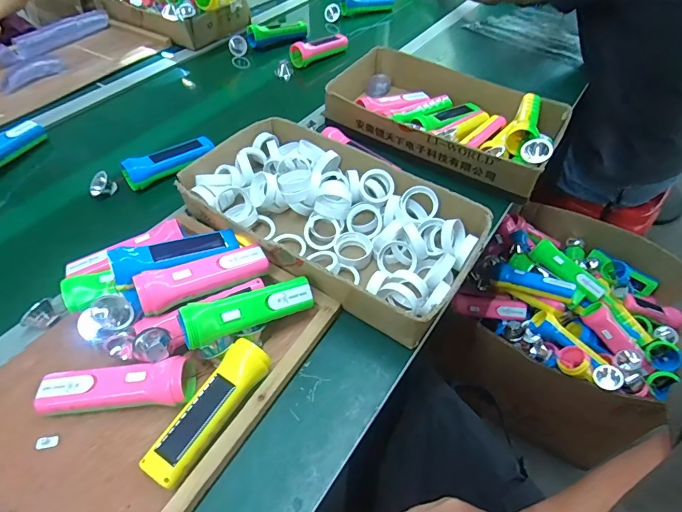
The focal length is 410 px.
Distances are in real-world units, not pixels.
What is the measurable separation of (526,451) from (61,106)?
1.39m

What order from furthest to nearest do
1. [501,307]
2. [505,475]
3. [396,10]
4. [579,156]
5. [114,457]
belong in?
1. [396,10]
2. [579,156]
3. [501,307]
4. [505,475]
5. [114,457]

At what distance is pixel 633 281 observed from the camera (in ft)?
3.15

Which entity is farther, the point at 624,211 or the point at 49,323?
the point at 624,211

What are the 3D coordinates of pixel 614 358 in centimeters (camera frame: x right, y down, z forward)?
(52.4, 19.7, 78.8)

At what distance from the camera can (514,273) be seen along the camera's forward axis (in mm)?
836

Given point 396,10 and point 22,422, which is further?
point 396,10

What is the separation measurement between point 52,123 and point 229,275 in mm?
585

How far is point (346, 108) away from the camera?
0.75m

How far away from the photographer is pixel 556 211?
3.389 feet

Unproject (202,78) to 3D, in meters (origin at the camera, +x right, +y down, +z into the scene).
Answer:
(-0.351, -0.449, 1.040)

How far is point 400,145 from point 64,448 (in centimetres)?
63.6

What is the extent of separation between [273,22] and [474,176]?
951 millimetres

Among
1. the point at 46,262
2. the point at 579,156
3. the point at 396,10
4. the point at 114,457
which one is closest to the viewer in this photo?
the point at 114,457

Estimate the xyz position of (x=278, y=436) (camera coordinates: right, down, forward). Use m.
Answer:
(-0.069, 0.198, 0.451)

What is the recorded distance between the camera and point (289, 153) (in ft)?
2.15

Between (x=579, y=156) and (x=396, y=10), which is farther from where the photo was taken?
(x=396, y=10)

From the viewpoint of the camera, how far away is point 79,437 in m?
0.44

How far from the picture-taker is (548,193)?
114.6 centimetres

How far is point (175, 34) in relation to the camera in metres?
1.02

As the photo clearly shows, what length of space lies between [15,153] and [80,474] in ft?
2.03

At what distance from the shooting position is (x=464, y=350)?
3.186 ft

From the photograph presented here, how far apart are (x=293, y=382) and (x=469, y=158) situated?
1.462ft
